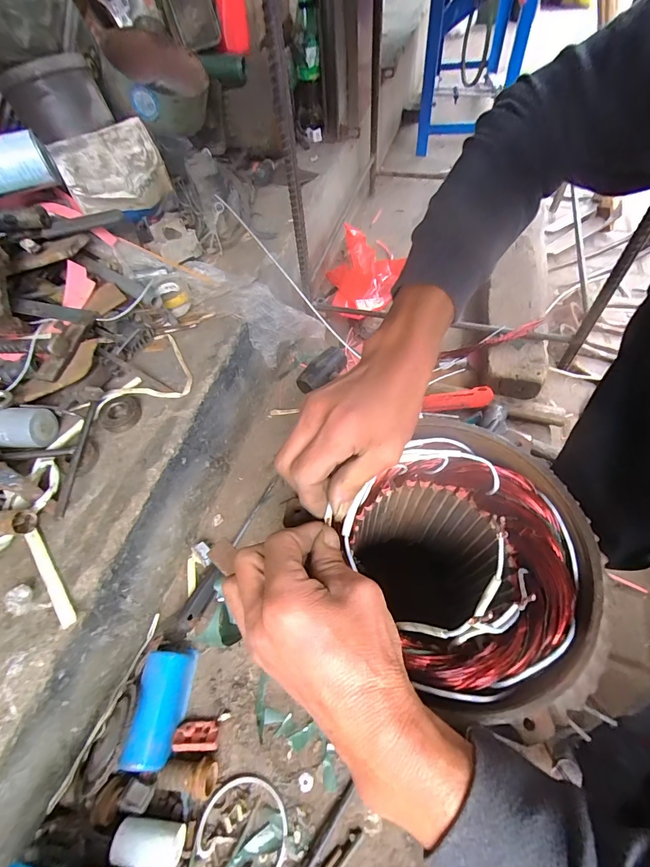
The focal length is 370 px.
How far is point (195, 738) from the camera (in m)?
0.430
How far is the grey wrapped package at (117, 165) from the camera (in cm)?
59.5
